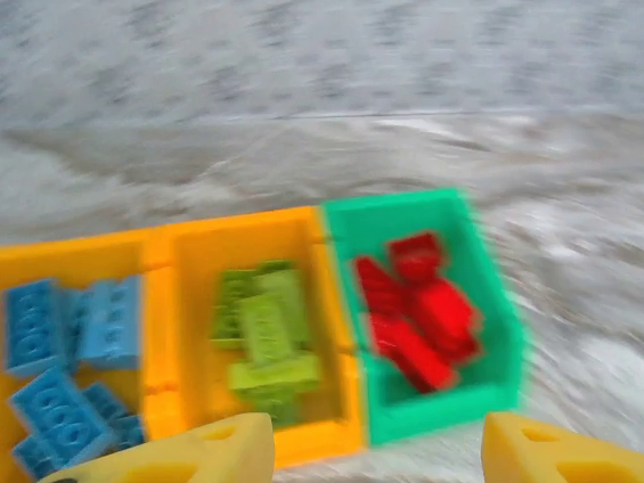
From the wrist camera's view, which side of the blue lego at (109, 340) faces toward the gripper: right or left? Answer: right
Want the blue lego at (109, 340) farther from the image centre? Push it from which side, right or left? Answer: right
